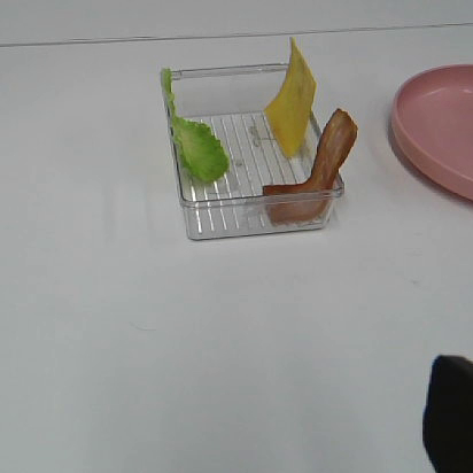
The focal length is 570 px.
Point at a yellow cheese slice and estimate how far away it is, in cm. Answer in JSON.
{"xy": [287, 114], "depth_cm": 55.3}
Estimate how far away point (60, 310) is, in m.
0.429
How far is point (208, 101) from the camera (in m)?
0.586
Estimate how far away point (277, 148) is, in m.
0.560
